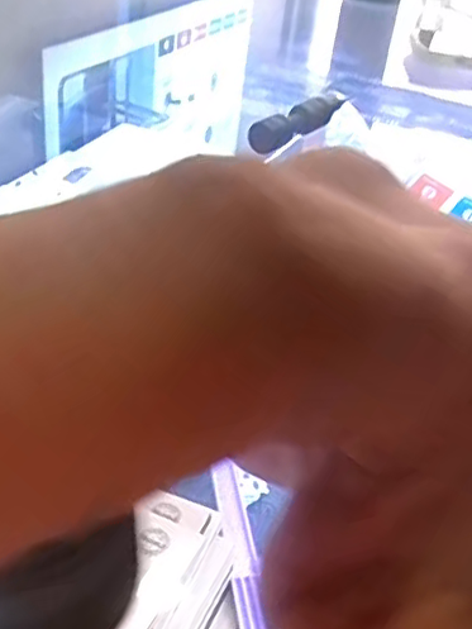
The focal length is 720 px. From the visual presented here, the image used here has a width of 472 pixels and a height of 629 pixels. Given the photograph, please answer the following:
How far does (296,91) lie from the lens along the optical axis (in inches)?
54.15

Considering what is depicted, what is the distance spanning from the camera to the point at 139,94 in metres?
2.569

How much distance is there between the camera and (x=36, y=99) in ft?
7.260

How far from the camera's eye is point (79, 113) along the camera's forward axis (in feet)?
7.907

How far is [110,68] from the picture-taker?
2.424 m

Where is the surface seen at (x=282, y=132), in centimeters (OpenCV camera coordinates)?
(2.5, -9.8, 39.0)

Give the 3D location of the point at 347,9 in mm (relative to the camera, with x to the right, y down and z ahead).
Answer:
(119, -326, 780)

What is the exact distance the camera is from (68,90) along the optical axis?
7.816 ft

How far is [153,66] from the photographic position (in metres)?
2.694

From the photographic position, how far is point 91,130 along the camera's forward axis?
2.423m

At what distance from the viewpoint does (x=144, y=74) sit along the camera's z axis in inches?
103.26

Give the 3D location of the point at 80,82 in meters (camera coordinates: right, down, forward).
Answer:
(-0.516, -0.767, 2.376)
